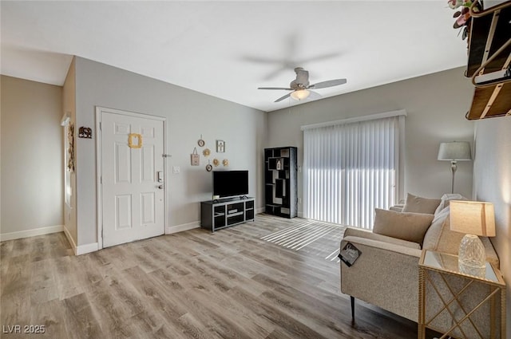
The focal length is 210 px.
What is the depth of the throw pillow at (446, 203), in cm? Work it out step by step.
Opposite edges: (434, 214), (466, 197)
Actual size ~ 37.7 cm
Apparent size = sqrt((466 - 434)**2 + (214 - 197)**2) = 36 px
Depth = focal length * actual size / apparent size = 210 * 37.7 / 36 = 219.9 cm
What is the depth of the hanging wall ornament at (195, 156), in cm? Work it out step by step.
Opposite edges: (195, 147), (195, 166)
Actual size ~ 39.7 cm
Apparent size = 166 - 147 = 19 px
Depth = focal length * actual size / apparent size = 210 * 39.7 / 19 = 438.8 cm
